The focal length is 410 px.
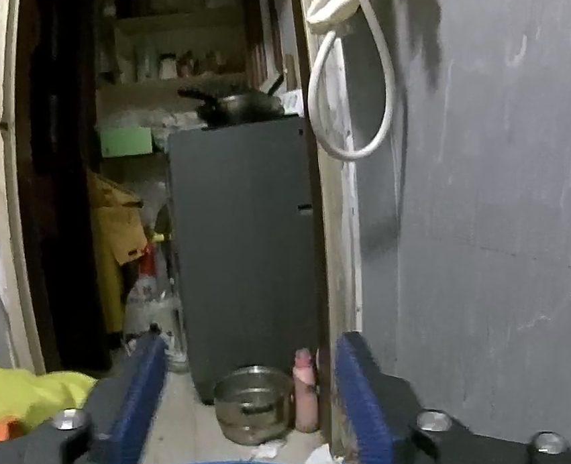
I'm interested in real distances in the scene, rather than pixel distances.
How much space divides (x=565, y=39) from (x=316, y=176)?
24.30 inches

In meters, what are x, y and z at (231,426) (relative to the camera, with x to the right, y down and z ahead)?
(-0.131, 0.507, 0.987)

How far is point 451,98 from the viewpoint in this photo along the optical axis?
60.2cm

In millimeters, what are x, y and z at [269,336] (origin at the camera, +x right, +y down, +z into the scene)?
(-45, 312, 1213)

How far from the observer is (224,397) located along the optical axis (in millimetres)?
1069

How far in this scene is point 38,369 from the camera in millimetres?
764

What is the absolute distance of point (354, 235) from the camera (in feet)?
2.778

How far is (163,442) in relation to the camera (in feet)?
3.294

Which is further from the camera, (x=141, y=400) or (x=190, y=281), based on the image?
(x=190, y=281)

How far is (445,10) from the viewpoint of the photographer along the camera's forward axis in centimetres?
56.2

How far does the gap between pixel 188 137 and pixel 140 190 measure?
0.845 metres

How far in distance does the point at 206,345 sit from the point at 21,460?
1160 millimetres

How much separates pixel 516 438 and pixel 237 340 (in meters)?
0.863

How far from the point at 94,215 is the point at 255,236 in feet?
2.502

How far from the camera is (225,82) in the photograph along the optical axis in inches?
78.51

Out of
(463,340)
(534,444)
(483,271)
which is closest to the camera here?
(534,444)

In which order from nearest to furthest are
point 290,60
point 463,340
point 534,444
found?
point 534,444 < point 463,340 < point 290,60

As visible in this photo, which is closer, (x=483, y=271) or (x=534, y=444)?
(x=534, y=444)

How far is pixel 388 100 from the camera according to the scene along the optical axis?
0.733 metres

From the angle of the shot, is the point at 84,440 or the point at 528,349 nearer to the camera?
the point at 84,440

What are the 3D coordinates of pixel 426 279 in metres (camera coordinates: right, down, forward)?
(0.268, 0.088, 0.748)

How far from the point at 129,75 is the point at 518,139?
6.244 ft

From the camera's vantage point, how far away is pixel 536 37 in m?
0.394
